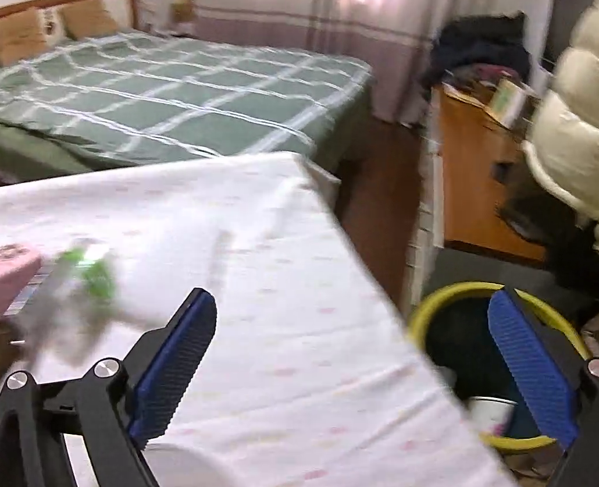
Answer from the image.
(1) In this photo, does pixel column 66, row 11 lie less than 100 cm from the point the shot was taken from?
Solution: No
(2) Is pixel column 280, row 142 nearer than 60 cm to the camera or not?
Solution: No
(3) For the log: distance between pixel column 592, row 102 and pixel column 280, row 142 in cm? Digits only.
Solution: 80.8
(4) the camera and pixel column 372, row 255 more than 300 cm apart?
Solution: No
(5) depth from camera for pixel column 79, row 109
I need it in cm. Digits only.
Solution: 110.9
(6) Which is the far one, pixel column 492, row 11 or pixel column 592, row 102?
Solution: pixel column 492, row 11
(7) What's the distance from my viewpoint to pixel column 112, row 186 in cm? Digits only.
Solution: 40.4
